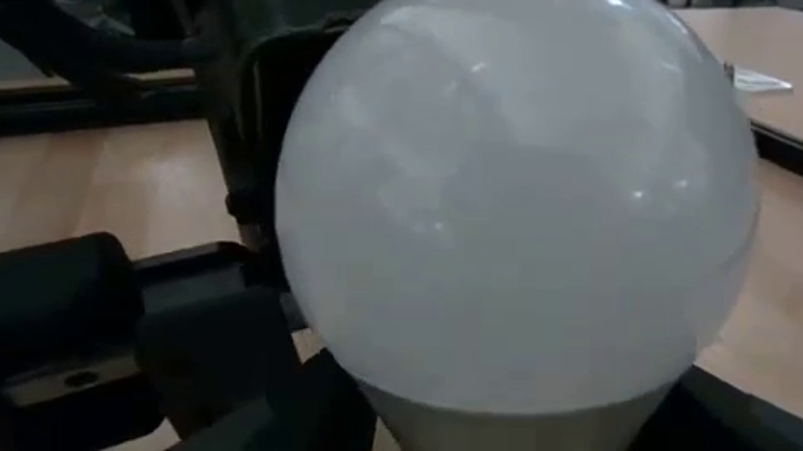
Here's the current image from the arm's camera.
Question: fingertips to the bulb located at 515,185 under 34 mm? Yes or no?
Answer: no

